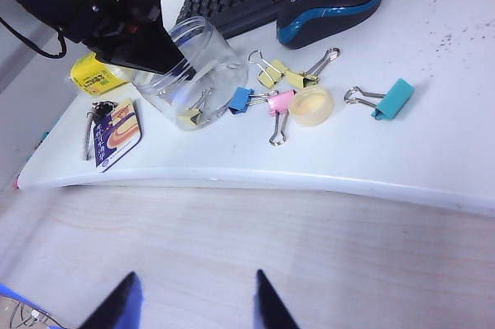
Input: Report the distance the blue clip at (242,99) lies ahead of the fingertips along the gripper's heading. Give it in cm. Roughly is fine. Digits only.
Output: 25
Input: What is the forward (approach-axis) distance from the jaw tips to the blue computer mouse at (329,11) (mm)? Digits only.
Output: 265
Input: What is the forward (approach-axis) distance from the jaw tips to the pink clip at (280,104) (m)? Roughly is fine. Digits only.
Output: 0.21
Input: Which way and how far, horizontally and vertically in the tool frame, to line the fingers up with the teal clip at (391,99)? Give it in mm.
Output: right: 104 and down: 26
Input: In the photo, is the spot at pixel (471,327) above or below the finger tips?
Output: below
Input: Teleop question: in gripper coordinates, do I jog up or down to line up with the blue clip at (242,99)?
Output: down
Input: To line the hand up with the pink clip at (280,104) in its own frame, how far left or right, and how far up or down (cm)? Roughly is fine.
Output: right: 4 and down: 6
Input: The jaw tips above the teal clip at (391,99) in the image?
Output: no
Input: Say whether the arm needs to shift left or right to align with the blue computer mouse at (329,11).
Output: right
